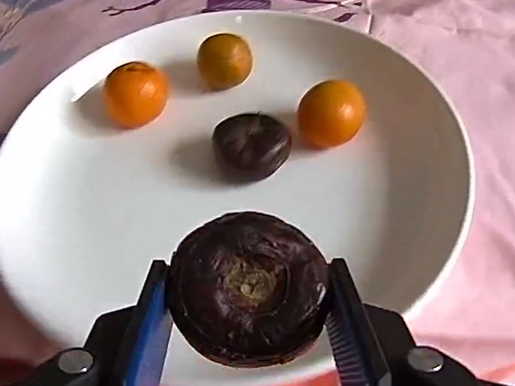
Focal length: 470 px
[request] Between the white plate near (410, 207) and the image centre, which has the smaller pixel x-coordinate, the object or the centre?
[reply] the centre
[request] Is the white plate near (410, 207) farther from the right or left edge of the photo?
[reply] left
